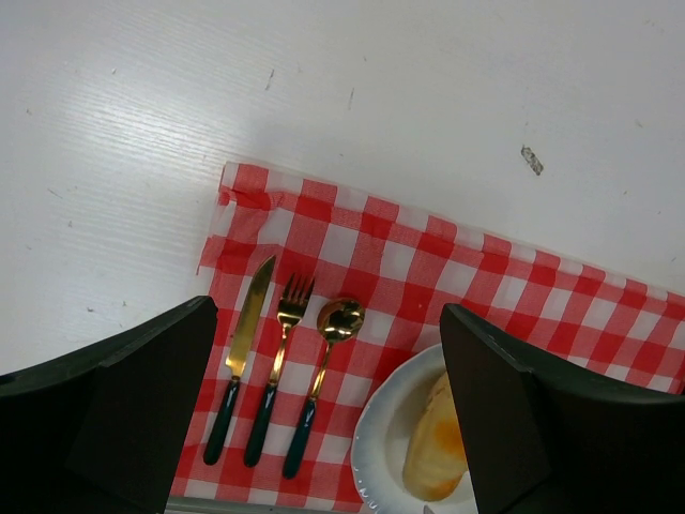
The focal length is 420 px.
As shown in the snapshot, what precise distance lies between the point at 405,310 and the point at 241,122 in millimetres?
207

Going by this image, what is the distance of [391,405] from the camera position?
37.0 centimetres

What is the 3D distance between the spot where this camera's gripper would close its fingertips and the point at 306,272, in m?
0.201

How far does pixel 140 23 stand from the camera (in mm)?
295

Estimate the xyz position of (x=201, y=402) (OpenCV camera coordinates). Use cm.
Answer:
(-12.1, 12.1, 36.0)

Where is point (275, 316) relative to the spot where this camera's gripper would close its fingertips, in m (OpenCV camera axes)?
(-0.051, 0.031, 0.209)

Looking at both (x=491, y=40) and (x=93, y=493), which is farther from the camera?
(x=491, y=40)

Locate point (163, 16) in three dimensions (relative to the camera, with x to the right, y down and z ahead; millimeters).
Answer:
(-128, -174, 297)

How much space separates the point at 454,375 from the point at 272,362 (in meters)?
0.259

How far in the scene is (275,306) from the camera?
1.169 ft

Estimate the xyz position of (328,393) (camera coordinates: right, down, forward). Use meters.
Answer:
(-0.013, 0.121, 0.383)

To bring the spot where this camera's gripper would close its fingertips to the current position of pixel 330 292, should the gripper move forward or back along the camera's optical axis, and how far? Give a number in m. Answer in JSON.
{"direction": "forward", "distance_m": 0.208}

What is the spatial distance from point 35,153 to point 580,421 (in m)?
0.363

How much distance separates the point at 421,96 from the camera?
34.5 centimetres

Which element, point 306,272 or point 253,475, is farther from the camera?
point 253,475

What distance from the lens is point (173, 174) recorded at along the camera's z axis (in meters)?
0.320

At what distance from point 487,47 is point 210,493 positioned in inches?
17.92

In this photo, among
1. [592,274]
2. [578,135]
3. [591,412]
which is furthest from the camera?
[592,274]

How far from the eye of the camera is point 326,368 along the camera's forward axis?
377mm

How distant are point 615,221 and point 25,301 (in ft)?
1.726

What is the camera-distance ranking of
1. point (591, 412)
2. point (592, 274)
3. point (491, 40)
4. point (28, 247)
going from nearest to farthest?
point (591, 412)
point (28, 247)
point (491, 40)
point (592, 274)

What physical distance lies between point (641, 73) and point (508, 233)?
19.0 centimetres

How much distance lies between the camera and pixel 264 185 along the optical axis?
0.322 meters

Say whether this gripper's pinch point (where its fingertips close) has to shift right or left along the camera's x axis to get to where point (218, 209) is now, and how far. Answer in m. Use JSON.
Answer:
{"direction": "left", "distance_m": 0.086}

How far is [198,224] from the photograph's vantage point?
0.332m

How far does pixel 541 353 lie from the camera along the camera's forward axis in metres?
0.097
